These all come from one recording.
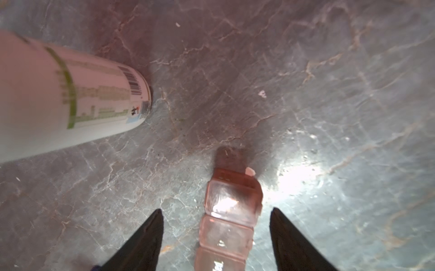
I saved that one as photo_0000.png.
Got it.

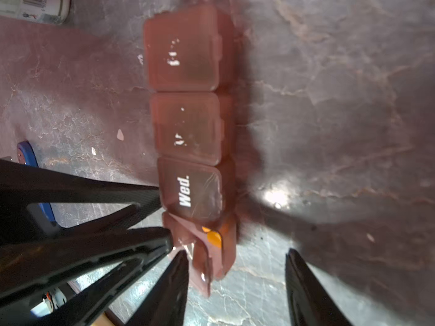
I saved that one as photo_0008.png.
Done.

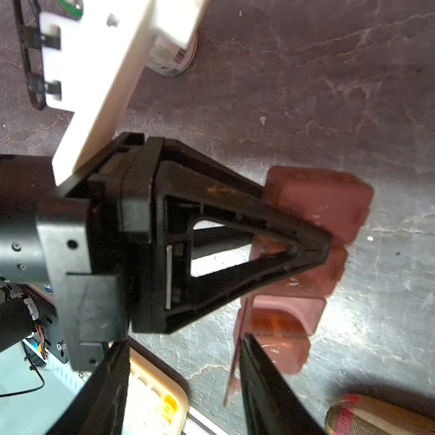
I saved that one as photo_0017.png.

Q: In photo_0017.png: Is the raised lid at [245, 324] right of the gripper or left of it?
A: right
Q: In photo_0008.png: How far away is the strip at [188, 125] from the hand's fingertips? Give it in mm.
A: approx. 61 millimeters
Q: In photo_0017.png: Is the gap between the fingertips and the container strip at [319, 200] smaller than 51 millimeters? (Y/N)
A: N
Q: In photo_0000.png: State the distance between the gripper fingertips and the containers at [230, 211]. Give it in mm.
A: approx. 18 millimeters
